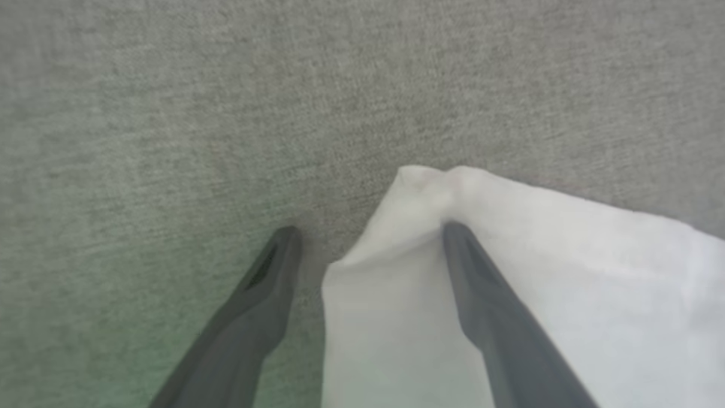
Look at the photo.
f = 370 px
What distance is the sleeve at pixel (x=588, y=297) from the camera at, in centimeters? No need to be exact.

roughly 10 cm

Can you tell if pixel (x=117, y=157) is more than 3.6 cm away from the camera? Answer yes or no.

yes

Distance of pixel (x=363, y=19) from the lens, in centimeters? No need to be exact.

roughly 9 cm

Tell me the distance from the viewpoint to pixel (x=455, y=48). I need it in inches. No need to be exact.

roughly 4 in

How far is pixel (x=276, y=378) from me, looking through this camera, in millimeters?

roughly 91 mm

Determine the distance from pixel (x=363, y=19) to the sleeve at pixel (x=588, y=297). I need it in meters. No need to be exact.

roughly 0.09 m

